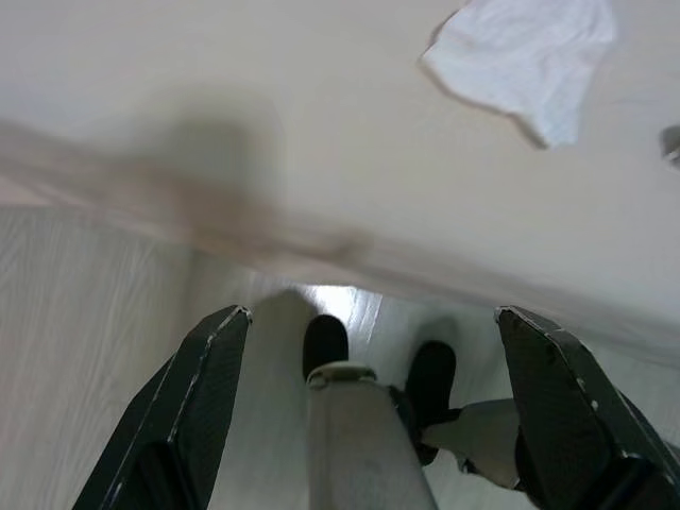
> How much distance separates the camera from the surface at x=540, y=453?
~3.4 inches
> What's the camera's distance to the surface at x=378, y=260?
~10.4 inches
> Looking at this photo, would you say the surface at x=201, y=464 is nearer to the camera than the surface at x=373, y=259?
yep
> What's the distance from my viewpoint to the surface at x=537, y=86?
~9.4 inches
> What's the depth to the surface at x=443, y=82?
~9.3 inches
> What is the distance between the camera and the surface at x=594, y=364?
~3.2 inches
